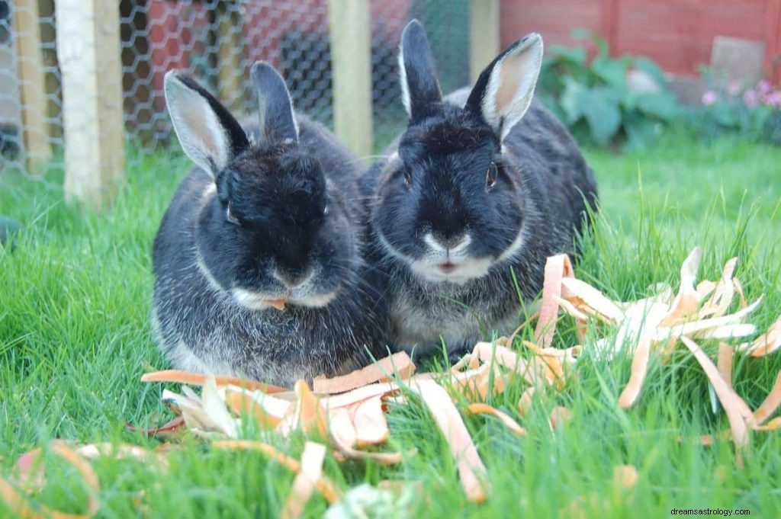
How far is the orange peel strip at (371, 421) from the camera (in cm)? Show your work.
Edges: (372, 397), (372, 445)
Real size ~ 3.0 cm
Size in pixels = 445 - 397 = 48 px
Focal length ~ 1440 px
Distance = focal length * real size / size in pixels = 1440 * 3.0 / 48 = 90.0 cm
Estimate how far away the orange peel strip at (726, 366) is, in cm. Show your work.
Edges: (729, 344), (727, 384)
Real size ~ 2.5 cm
Size in pixels = sqrt((729 - 727)**2 + (384 - 344)**2) = 40 px
Distance = focal length * real size / size in pixels = 1440 * 2.5 / 40 = 90.0 cm
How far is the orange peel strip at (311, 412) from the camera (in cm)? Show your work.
Edges: (303, 379), (310, 433)
Real size ~ 3.4 cm
Size in pixels = sqrt((310 - 303)**2 + (433 - 379)**2) = 54 px
Distance = focal length * real size / size in pixels = 1440 * 3.4 / 54 = 90.7 cm
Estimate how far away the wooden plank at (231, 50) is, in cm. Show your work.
Edges: (228, 0), (230, 108)
Real size ~ 13.1 cm
Size in pixels = sqrt((230 - 228)**2 + (108 - 0)**2) = 108 px
Distance = focal length * real size / size in pixels = 1440 * 13.1 / 108 = 174.7 cm
